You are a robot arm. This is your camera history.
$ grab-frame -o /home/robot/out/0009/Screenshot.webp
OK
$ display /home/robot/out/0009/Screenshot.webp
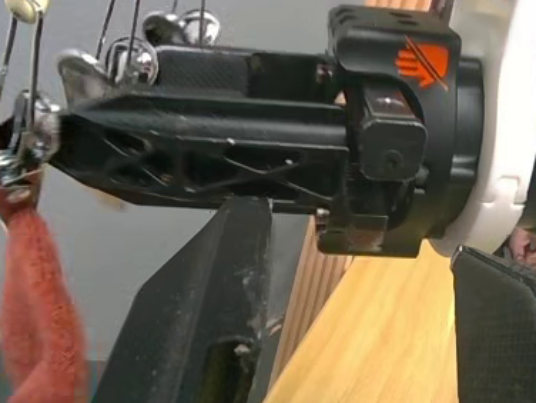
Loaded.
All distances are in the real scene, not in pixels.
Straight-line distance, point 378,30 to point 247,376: 79 mm.
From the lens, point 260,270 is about 75 mm away.
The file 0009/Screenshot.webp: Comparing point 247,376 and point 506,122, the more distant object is point 506,122.
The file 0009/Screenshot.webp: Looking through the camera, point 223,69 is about 128 mm away.
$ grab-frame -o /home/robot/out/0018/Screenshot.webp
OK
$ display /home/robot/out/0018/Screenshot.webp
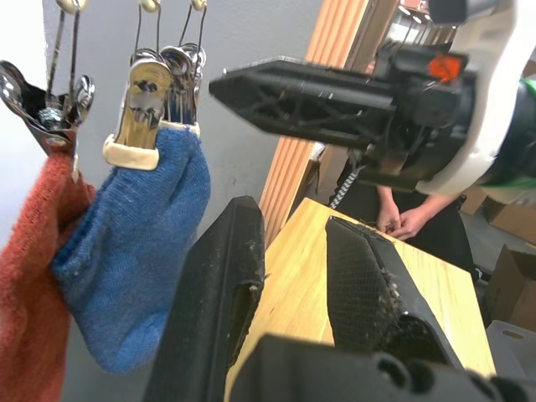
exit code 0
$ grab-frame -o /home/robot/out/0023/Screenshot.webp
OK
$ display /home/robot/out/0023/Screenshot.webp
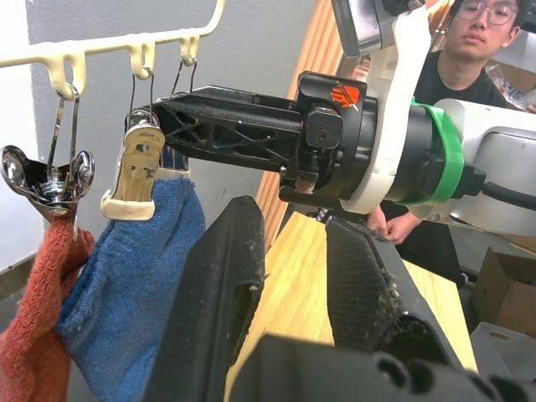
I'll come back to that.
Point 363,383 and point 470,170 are 119 mm apart.
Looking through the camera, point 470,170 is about 132 mm away.
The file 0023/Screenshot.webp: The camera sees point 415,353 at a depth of 62 mm.
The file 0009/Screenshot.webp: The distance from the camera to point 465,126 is 119 mm.
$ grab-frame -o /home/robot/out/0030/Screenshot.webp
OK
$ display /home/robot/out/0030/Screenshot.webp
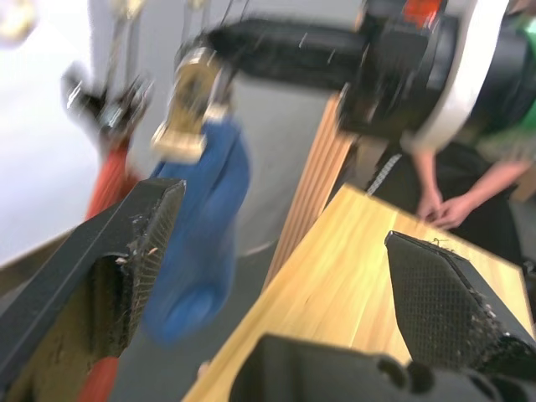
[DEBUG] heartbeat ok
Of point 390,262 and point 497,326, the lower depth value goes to point 497,326.
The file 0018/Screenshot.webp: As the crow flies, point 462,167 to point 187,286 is 114 mm.
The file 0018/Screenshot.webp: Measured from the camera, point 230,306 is 59 mm away.
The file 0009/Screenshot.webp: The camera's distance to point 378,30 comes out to 116 mm.
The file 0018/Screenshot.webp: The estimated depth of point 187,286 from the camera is 63 mm.
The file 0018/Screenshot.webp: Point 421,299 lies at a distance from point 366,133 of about 77 mm.
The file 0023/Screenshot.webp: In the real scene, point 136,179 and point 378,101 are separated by 100 mm, point to point.
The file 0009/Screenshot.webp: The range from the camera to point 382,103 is 111 mm.
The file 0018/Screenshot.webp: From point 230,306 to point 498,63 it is 123 mm.
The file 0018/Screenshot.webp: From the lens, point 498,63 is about 113 mm away.
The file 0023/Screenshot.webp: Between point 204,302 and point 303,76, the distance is 99 mm.
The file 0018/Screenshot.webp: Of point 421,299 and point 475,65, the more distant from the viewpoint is point 475,65.
